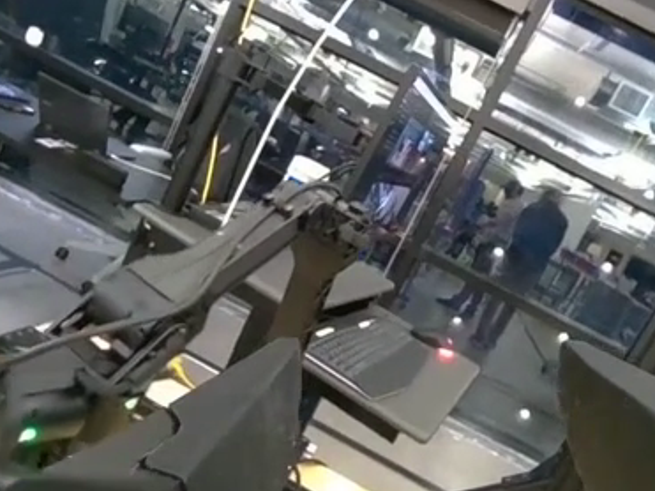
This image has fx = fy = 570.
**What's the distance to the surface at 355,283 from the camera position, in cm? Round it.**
I'd say 164cm.

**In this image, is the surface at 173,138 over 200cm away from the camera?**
yes

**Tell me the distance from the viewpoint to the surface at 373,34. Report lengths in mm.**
Depth: 3632mm.

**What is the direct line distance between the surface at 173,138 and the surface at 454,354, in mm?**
The distance is about 2758mm.

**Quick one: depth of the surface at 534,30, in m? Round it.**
Roughly 3.45m from the viewpoint.

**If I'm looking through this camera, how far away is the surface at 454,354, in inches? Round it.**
Somewhere near 63in.

